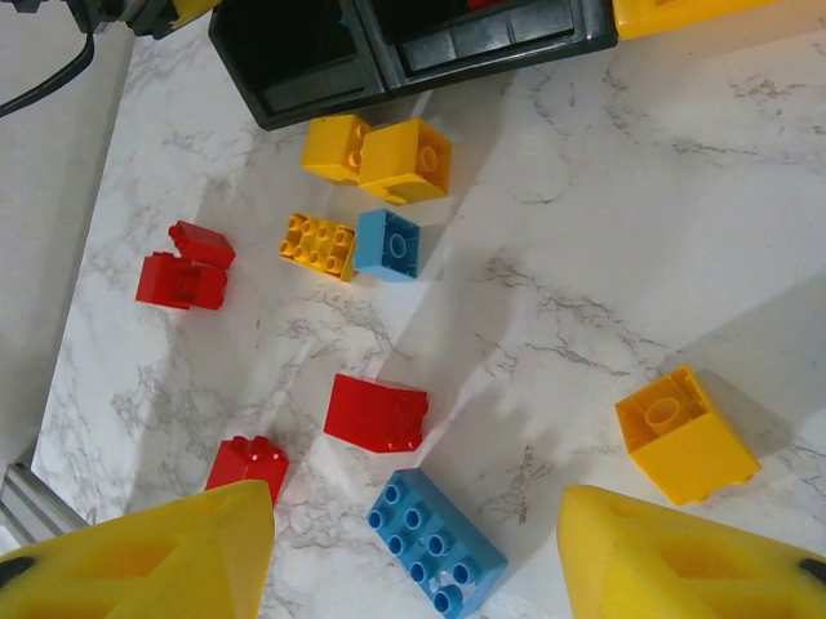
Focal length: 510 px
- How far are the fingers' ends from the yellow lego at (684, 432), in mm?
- Around 114 mm
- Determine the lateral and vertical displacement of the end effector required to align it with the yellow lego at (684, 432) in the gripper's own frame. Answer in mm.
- Right: 88 mm; down: 33 mm
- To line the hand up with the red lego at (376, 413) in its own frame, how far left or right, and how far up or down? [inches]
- Left: 0.8 in; down: 2.9 in
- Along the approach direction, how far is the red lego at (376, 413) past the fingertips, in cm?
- Around 13.2 cm
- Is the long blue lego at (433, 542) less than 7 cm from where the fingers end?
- No
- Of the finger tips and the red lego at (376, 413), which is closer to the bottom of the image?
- The finger tips
